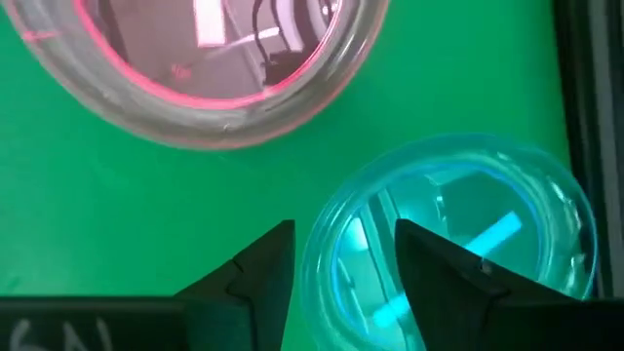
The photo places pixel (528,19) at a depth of fifteen centimetres.
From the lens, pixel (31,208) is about seventeen centimetres away.
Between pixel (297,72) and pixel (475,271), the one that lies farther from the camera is pixel (297,72).
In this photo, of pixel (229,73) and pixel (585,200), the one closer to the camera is pixel (229,73).
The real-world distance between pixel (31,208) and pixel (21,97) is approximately six centimetres.
